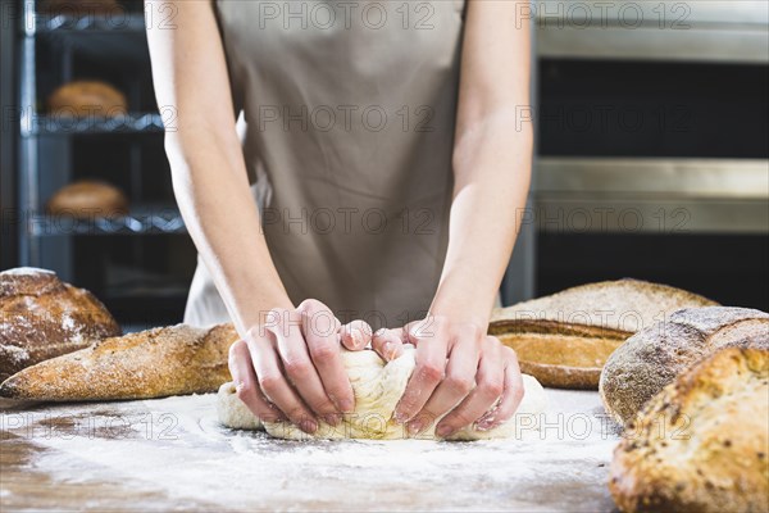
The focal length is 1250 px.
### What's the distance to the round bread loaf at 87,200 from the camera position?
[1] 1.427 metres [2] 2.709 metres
[2]

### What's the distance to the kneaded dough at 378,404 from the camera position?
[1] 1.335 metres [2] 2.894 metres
[1]

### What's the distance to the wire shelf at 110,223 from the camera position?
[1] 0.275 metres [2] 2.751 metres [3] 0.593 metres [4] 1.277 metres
[2]

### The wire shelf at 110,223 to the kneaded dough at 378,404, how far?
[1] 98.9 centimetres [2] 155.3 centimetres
[2]

